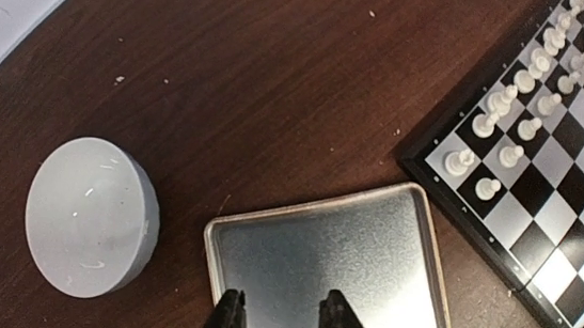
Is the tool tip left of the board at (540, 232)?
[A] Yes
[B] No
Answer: A
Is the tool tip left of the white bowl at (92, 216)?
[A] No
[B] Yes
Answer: A
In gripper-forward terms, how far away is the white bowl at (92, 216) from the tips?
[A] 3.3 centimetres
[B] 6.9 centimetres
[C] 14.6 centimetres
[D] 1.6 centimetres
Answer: C
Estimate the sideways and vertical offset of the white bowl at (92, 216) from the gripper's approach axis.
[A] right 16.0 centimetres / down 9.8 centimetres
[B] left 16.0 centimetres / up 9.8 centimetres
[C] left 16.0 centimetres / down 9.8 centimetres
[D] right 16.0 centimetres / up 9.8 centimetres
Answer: C
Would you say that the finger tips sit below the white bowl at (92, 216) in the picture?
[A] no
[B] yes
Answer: B
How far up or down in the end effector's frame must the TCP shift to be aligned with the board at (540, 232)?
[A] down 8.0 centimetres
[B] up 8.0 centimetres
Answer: A
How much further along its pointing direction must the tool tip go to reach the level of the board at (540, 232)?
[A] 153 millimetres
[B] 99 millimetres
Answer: B
